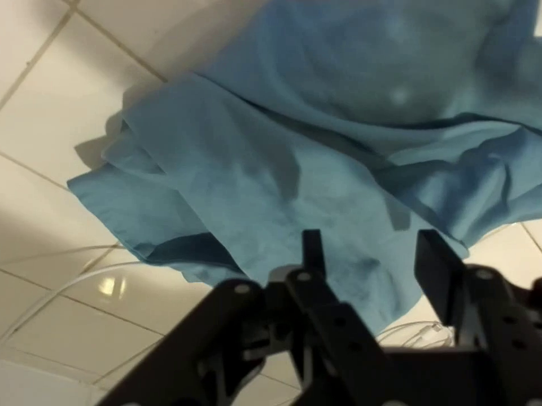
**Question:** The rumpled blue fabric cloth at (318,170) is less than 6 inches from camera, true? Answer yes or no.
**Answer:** No.

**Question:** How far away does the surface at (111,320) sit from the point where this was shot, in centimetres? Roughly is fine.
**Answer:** Maybe 40 centimetres.

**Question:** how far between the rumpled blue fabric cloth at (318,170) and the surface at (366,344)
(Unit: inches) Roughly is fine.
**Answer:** 6 inches or so.

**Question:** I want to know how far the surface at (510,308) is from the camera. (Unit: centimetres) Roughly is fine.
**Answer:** Depth: 10 centimetres.

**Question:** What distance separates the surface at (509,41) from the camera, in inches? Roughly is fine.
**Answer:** Depth: 9 inches.

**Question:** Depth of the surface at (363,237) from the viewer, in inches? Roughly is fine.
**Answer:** 11 inches from the camera.

